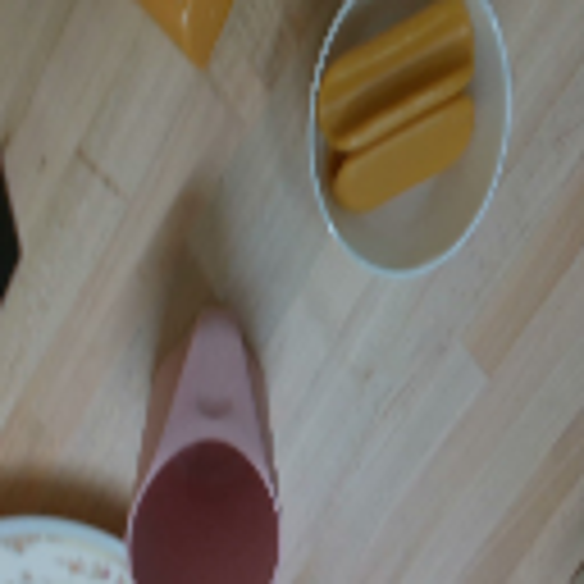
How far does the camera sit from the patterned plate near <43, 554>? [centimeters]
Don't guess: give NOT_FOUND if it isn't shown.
~37.5 cm
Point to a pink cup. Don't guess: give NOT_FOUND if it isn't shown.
<212, 467>
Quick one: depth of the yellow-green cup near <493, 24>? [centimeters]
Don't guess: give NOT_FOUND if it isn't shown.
NOT_FOUND
